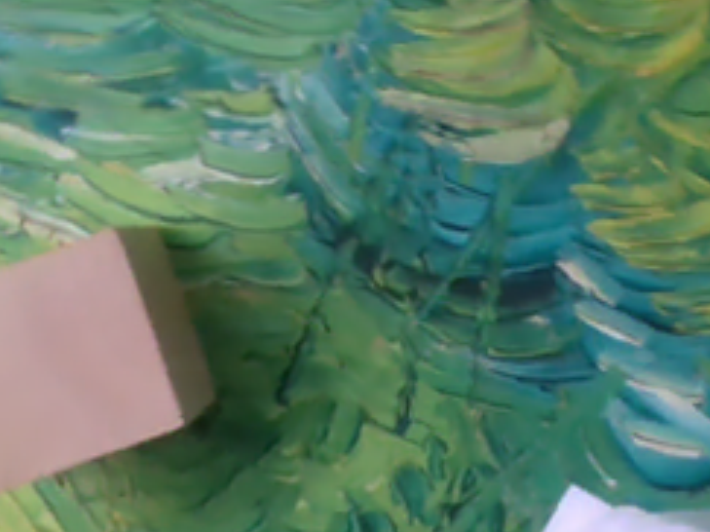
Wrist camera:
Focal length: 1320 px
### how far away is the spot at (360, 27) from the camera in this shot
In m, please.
Roughly 0.421 m.

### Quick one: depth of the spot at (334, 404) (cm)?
Around 42.5 cm.

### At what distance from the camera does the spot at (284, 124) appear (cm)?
42.3 cm.

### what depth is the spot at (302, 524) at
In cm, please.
Maybe 42.7 cm.

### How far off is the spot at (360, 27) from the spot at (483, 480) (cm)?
They're about 15.1 cm apart.

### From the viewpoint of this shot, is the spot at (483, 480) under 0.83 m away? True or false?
true

